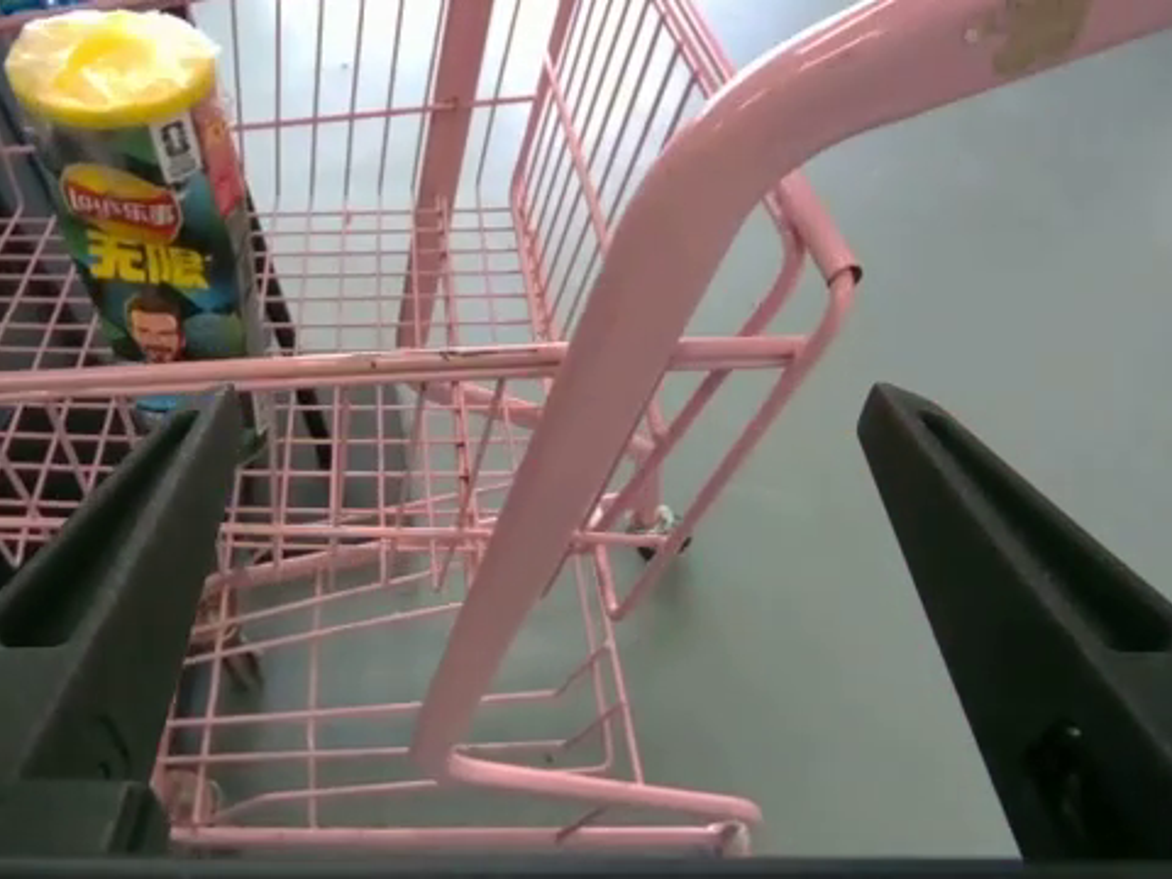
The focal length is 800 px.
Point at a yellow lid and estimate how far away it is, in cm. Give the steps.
Location: (111, 69)
Edges: (6, 69), (213, 69)
Span in the image = 213 - 6 = 207 px
True span: about 6.6 cm
Distance from the camera = focal length * true span / span in the image = 800 * 6.6 / 207 = 25.5 cm
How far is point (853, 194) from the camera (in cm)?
156.9
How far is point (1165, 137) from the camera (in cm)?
169.8
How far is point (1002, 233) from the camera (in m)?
1.489
